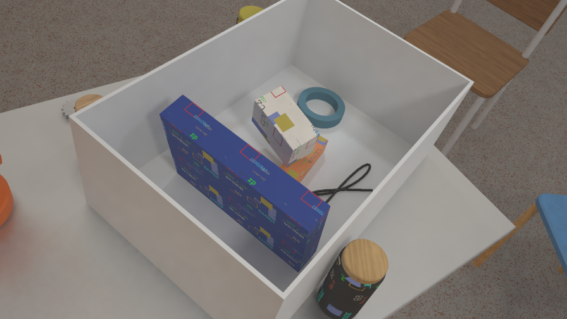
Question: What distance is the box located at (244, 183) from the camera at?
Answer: 0.719 m

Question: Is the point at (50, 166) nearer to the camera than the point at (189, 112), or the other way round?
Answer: the point at (189, 112)

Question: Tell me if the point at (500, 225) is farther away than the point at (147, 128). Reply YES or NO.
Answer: YES

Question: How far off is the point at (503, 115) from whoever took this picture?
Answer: 2.585 m

